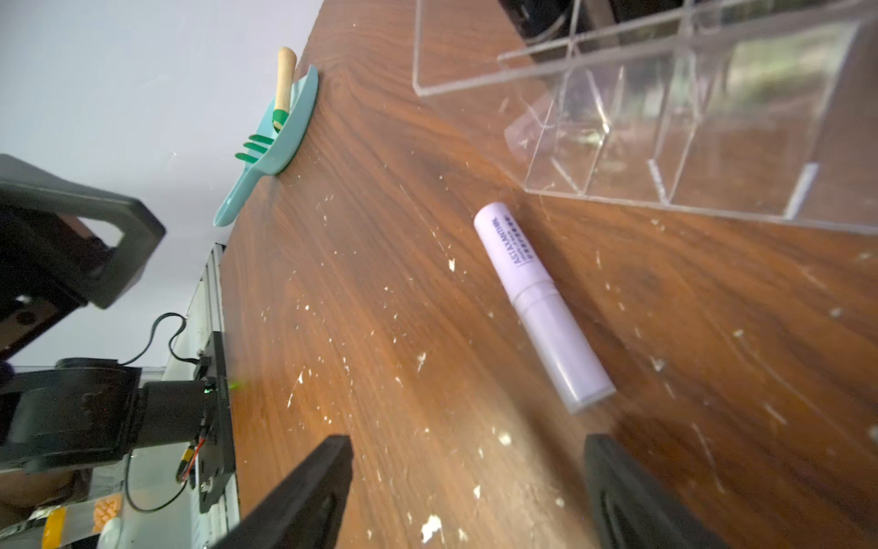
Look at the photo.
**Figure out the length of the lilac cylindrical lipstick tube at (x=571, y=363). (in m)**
0.083 m

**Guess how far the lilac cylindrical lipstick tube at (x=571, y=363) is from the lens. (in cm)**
10.2 cm

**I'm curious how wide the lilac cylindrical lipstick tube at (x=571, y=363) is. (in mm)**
17 mm

